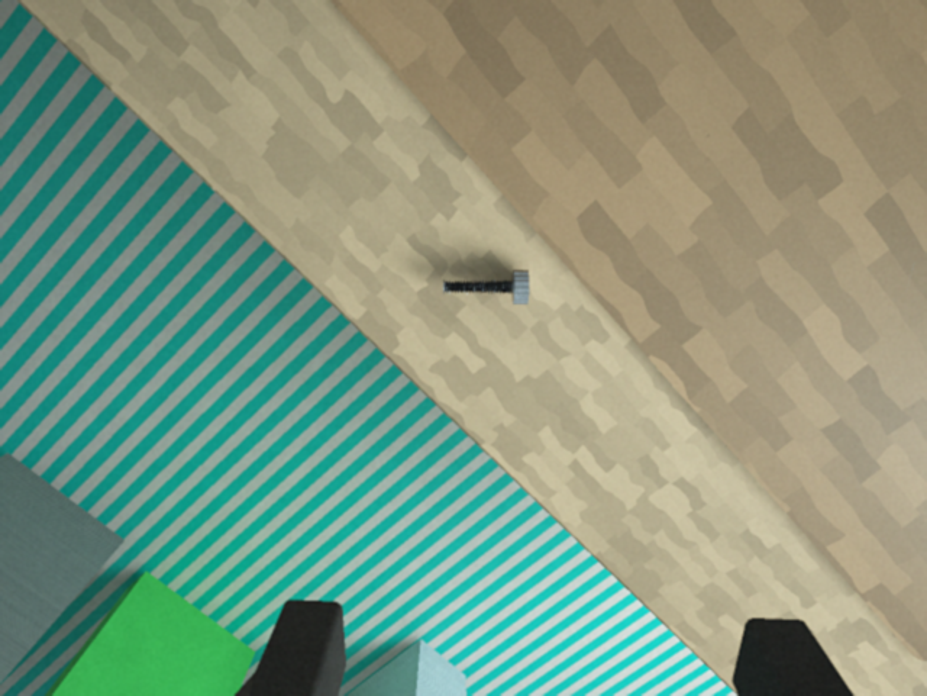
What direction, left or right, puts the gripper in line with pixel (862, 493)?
Right
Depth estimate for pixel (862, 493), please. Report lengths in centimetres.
About 36.9 centimetres
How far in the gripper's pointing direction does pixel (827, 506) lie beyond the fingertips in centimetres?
About 25.2 centimetres
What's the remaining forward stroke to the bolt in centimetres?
About 23.8 centimetres
